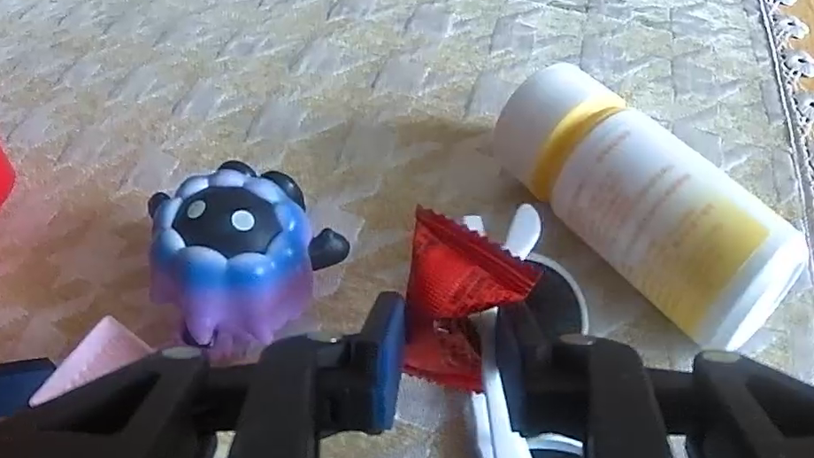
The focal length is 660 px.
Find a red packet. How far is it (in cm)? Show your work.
Position in the image: (459, 272)
Opposite edges: (410, 372), (481, 237)
Size in the image = √((481 − 410)² + (372 − 237)²) = 153 px
True size ≈ 3.4 cm
Distance = focal length × true size ÷ size in the image = 660 × 3.4 ÷ 153 = 14.7 cm
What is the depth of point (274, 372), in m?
0.082
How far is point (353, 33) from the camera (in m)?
0.316
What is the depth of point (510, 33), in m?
0.312
